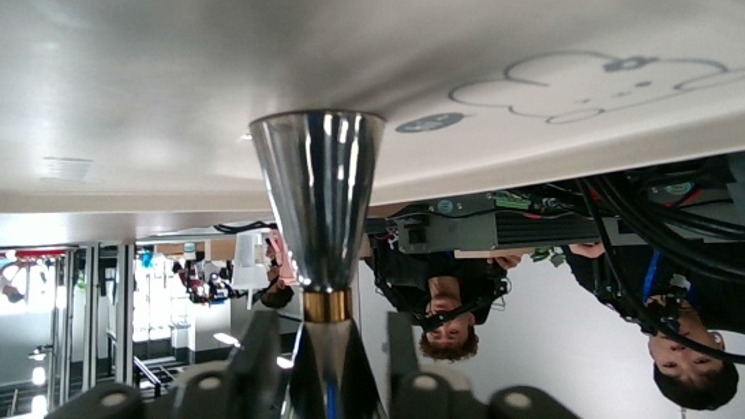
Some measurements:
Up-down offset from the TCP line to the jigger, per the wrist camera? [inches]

Up: 2.6 inches.

